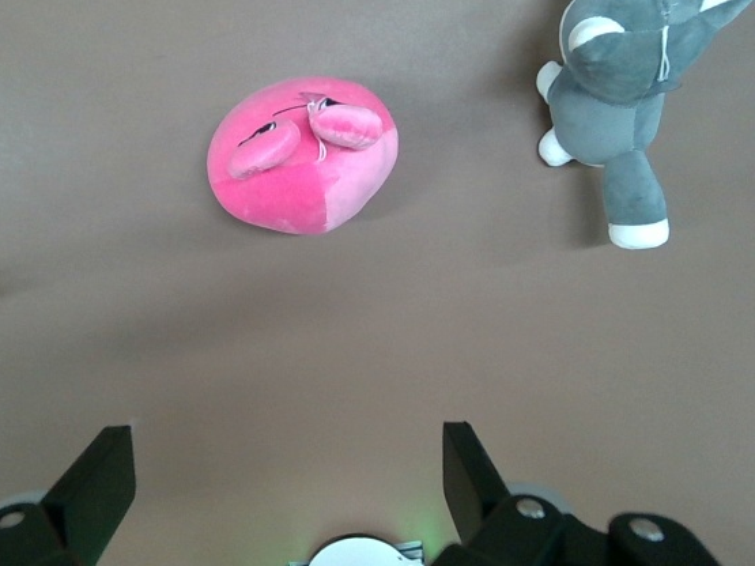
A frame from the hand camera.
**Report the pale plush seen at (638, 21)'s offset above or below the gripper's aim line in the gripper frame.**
Up by 20.7 cm.

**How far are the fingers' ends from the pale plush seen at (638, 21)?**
44.0 cm.

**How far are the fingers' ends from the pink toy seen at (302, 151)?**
30.6 cm.

